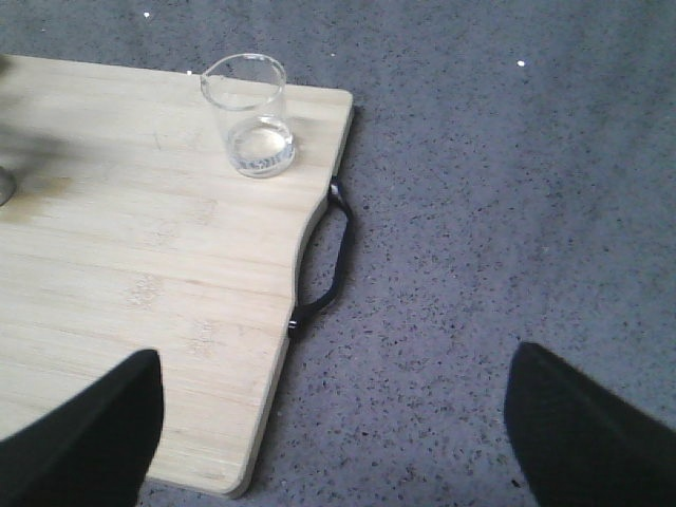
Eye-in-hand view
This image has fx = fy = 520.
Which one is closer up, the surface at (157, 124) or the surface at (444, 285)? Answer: surface at (444, 285)
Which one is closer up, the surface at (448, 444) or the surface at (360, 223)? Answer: surface at (448, 444)
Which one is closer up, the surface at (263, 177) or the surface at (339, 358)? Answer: surface at (339, 358)
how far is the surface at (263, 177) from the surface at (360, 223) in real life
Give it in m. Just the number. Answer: 0.069
